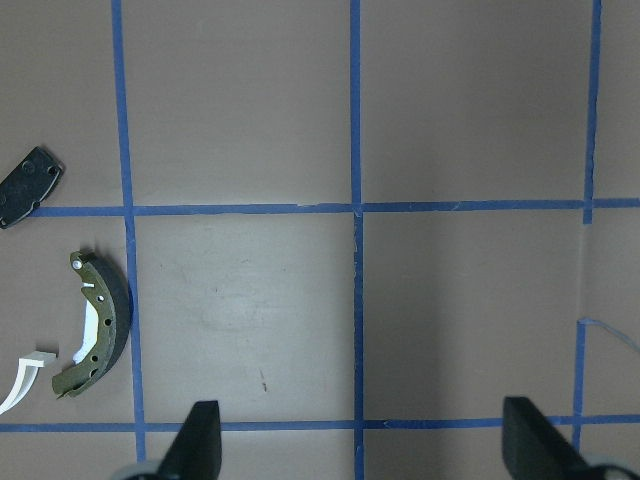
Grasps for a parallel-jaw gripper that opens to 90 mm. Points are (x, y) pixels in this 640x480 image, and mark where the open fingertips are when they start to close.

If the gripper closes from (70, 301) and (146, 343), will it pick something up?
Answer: Yes

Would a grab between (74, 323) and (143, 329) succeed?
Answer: Yes

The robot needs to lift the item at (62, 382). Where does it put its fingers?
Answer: [[78, 321], [138, 333]]

